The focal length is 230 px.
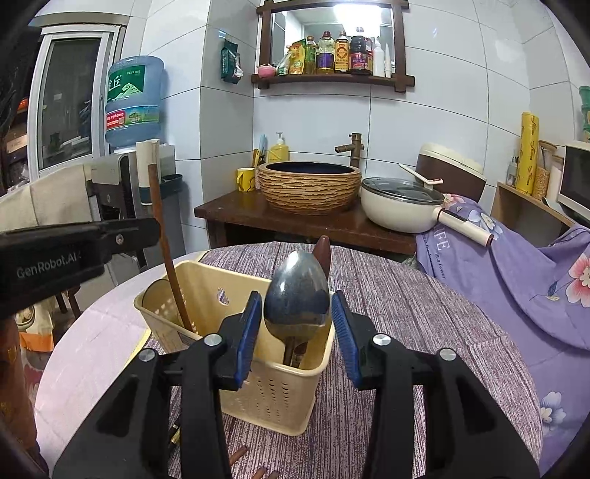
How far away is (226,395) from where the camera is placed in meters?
0.16

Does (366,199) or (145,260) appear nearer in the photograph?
(366,199)

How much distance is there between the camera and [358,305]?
0.36m

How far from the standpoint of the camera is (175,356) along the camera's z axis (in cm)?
6.8

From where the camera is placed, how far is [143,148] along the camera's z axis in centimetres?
61.0

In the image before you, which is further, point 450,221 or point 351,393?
point 450,221

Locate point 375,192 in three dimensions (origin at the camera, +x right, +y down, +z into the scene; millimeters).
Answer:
(233, -136, 625)

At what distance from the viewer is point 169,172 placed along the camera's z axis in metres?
0.84

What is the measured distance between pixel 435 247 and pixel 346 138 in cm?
65.1

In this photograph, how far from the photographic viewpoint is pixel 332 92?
0.90 metres

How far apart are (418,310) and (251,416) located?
0.31 meters

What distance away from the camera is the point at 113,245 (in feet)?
0.29

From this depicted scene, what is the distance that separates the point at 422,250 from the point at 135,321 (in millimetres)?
704

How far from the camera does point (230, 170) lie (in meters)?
1.00

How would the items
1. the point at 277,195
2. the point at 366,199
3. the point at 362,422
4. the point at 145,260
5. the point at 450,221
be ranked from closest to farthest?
the point at 362,422
the point at 450,221
the point at 366,199
the point at 277,195
the point at 145,260

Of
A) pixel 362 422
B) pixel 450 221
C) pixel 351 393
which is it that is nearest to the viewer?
pixel 362 422

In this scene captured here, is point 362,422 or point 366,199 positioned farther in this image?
point 366,199

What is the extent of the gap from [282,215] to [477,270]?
62.5 centimetres

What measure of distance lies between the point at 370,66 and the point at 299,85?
1.204 feet

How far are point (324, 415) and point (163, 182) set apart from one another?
2.765ft

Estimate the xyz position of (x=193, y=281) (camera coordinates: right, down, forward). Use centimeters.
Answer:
(-9.4, 3.9, 19.4)

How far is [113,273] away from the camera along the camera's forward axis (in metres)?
0.91

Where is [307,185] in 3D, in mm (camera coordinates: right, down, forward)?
(36, -163, 678)
